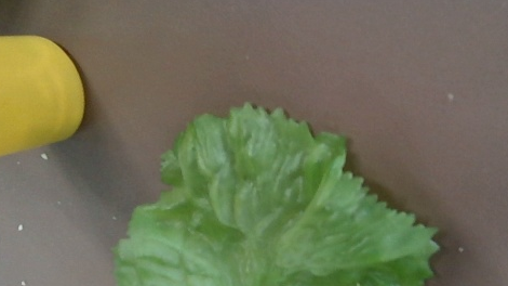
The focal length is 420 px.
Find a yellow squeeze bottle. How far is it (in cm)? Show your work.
Position in the image: (16, 85)
Edge pixels: (18, 36), (18, 151)
Apparent size = 151 − 36 = 115 px
Real size ≈ 4.8 cm
Depth = focal length × real size / apparent size = 420 × 4.8 / 115 = 17.5 cm
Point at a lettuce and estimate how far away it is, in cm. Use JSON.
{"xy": [271, 272], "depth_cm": 15.6}
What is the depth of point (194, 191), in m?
0.163
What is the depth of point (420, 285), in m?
0.138
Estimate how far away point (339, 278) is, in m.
0.144
